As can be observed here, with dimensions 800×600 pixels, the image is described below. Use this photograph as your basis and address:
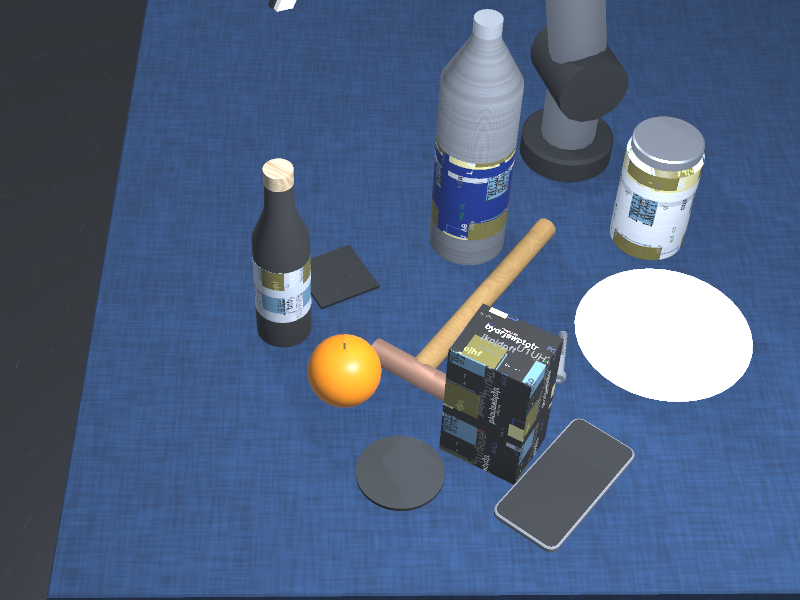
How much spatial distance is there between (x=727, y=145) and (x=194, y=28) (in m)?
0.730

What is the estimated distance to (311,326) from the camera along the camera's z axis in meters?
1.483

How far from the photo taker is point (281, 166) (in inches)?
51.93

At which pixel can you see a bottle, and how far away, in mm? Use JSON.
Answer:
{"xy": [281, 262], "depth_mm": 1369}

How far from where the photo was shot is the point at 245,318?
58.74 inches

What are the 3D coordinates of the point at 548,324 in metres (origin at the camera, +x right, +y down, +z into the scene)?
(0.165, 0.027, 1.502)

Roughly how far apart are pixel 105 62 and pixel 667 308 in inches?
65.31

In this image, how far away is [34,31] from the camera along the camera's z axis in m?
2.874

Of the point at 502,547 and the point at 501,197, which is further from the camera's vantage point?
the point at 501,197

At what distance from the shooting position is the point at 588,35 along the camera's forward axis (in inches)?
60.05

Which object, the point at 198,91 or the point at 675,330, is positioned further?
the point at 198,91

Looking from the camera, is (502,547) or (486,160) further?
(486,160)

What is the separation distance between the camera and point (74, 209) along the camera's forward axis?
2.509 m

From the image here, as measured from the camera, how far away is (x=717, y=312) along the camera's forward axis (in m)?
1.503

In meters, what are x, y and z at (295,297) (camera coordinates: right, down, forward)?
(-0.109, -0.003, 1.413)

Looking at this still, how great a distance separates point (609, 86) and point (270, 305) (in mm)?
481

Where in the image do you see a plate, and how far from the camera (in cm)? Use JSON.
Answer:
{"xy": [663, 335], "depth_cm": 149.2}

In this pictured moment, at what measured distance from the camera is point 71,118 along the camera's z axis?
8.810 feet

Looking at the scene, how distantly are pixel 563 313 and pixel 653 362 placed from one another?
0.117m
